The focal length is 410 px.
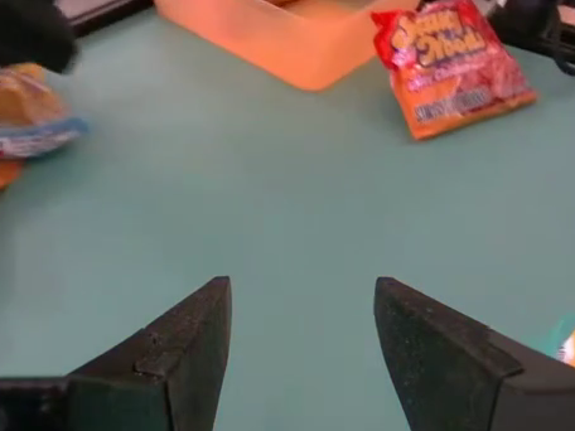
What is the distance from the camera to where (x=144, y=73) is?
38.0 cm

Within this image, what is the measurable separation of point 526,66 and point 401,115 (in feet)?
0.55

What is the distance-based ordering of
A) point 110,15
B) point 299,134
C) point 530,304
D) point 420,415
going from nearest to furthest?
point 420,415, point 530,304, point 299,134, point 110,15

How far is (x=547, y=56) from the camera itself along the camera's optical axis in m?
0.44

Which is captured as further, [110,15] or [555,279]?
[110,15]

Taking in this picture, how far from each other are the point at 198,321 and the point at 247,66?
366mm

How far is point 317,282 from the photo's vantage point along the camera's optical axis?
0.25 metres

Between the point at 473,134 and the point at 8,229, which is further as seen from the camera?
the point at 473,134

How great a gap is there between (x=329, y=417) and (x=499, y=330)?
0.370ft

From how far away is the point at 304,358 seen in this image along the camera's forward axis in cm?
21.9

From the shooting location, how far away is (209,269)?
25.0 cm

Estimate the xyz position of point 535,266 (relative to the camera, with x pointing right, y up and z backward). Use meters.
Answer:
(0.159, -0.033, -0.268)

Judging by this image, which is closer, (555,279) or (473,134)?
(555,279)

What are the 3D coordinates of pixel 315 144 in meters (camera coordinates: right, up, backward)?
(0.022, 0.057, -0.331)

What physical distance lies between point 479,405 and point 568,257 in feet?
0.86

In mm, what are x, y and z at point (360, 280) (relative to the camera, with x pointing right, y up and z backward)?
(44, -40, -253)

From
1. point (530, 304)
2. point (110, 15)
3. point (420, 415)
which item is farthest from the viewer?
point (110, 15)

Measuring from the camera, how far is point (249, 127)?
13.35 inches

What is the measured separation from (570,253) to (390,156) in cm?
13.8

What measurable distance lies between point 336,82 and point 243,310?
0.25m

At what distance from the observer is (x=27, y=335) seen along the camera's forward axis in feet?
0.70

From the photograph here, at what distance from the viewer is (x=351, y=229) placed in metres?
0.28

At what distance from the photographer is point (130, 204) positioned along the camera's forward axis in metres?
0.28
